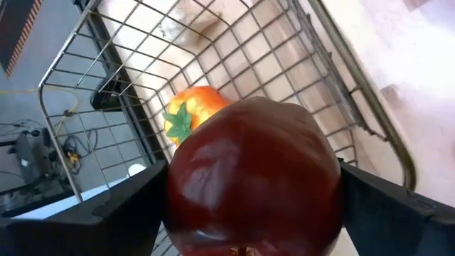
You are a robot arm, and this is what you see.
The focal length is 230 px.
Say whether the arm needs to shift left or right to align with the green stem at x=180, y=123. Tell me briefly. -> For the green stem at x=180, y=123, it's left.
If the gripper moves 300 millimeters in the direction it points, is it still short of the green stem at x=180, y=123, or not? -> No.
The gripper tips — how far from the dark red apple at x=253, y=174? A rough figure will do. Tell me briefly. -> Looks like 37 millimeters.
